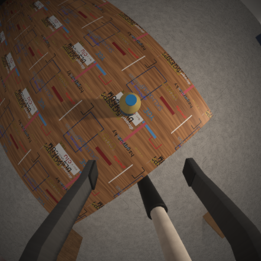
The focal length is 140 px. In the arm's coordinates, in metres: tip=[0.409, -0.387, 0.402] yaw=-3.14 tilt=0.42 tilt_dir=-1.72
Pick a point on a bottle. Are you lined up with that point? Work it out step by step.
Bottle: at (129, 103)
Spot straight below the gripper: (125, 138)
Error right in the image ~ 0.006 m
Error up in the image ~ 0.100 m
Image right, in the arm's axes = (cos(yaw), sin(yaw)) = (cos(-3.14), sin(-3.14)) = (-1.000, -0.002)
Image up, in the arm's axes = (-sin(yaw), cos(yaw)) = (0.002, -1.000)
Move = error right * image right + error up * image up = 0.006 * (-1.000, -0.002) + 0.100 * (0.002, -1.000) = (-0.006, -0.100) m
New position = tip + move = (0.409, -0.387) + (-0.006, -0.100) = (0.403, -0.487) m
Distance to move = sqrt((-0.006)**2 + (-0.100)**2) = 0.100 m
Lined up (within 0.02 m)? 0.100 >= 0.02, so no
